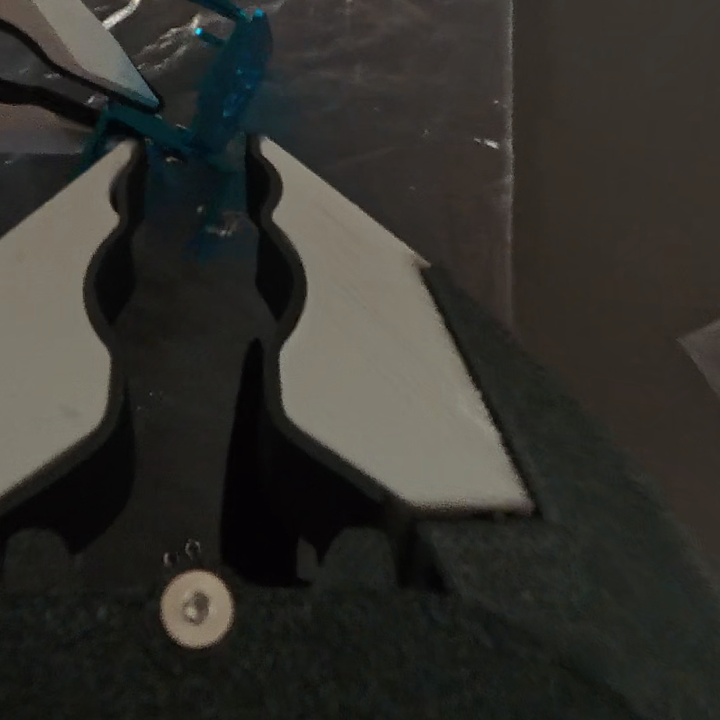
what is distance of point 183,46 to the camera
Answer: 17.9 centimeters
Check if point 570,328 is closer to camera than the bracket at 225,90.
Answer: No
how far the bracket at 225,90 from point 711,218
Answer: 12.9 centimeters
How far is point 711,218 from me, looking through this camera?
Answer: 18.4 centimeters
